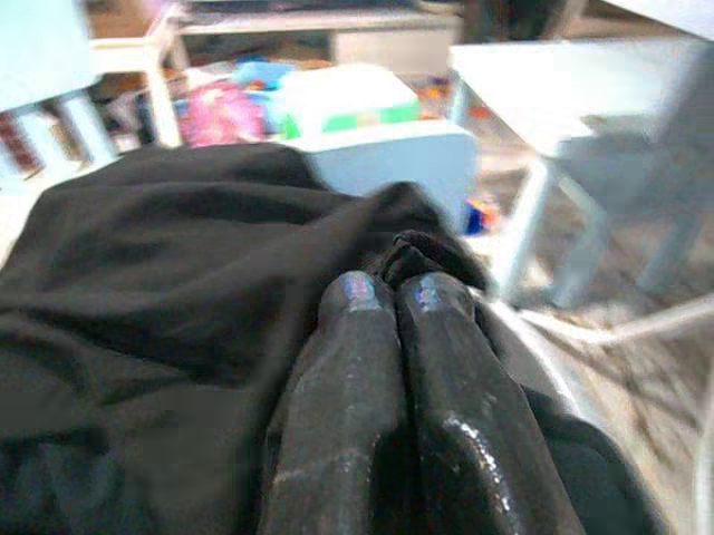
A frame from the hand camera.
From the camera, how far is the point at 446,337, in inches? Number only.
2.7
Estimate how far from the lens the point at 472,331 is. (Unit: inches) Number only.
2.8
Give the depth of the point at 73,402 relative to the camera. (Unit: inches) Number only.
7.9
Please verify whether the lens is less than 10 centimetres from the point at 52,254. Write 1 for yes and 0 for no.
0
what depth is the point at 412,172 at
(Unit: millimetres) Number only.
401
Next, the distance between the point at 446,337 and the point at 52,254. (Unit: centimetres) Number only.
26.1
